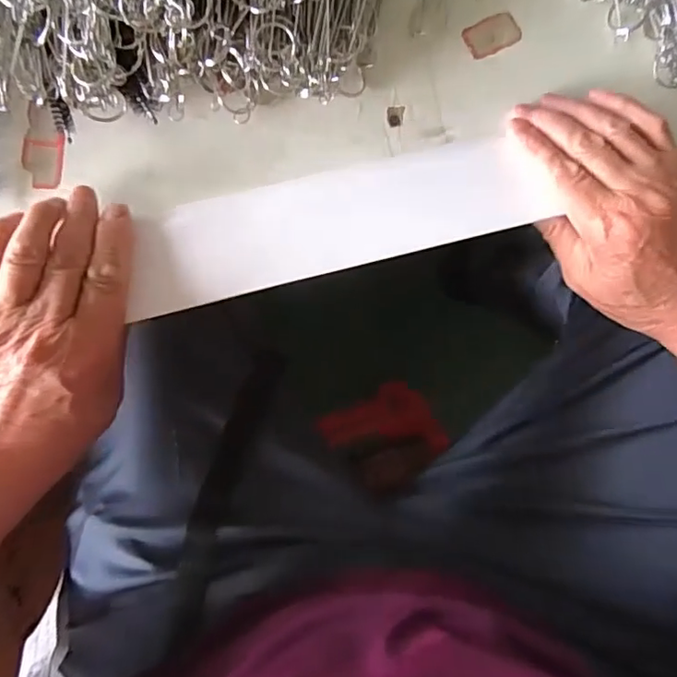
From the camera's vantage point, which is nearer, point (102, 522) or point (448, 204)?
point (448, 204)

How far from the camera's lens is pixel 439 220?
31.9 centimetres

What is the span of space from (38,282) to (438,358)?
0.589 metres

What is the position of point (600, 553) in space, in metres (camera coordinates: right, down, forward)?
(0.180, 0.144, 0.392)

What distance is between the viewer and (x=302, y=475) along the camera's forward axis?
44.2 centimetres

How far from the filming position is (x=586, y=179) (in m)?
0.289

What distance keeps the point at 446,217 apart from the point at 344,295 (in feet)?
1.453

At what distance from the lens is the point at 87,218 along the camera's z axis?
301 millimetres

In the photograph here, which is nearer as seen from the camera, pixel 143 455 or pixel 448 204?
pixel 448 204

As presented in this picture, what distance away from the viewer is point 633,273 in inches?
11.38

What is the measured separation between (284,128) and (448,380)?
0.535m

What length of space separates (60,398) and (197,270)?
0.093 m

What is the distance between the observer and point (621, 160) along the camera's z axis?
289 mm

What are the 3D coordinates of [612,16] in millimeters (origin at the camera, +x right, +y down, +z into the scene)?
(176, -208, 326)

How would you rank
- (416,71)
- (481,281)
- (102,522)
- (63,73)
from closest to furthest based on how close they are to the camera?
(63,73) < (416,71) < (102,522) < (481,281)

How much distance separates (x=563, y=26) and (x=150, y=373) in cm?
39.1

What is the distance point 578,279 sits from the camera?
0.323 m

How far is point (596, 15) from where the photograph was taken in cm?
32.7

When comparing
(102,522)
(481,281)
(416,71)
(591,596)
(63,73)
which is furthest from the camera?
(481,281)

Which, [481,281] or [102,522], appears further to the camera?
[481,281]

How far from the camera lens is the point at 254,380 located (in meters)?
0.469

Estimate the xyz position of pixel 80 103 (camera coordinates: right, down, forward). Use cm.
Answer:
(-14.5, -13.3, 30.0)

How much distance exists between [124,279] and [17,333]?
56 mm
